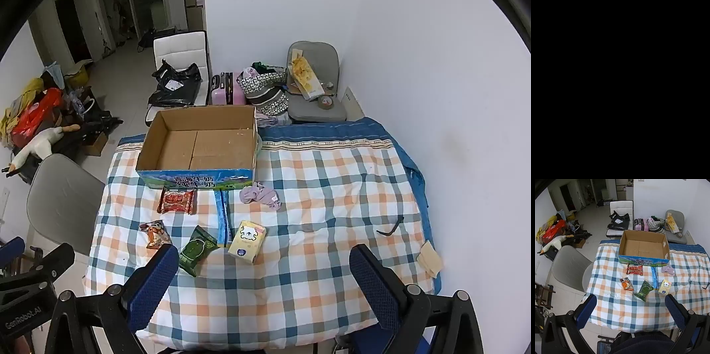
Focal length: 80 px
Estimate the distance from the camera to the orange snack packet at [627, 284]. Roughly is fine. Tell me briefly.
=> Looks like 49 cm.
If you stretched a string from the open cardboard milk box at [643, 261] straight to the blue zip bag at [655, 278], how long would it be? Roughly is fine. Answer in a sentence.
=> They're about 14 cm apart.
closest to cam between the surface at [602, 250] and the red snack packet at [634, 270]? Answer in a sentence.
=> It looks like the red snack packet at [634, 270] is nearer.
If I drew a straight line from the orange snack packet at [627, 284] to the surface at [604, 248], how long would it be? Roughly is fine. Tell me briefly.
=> Straight line: 38 cm.
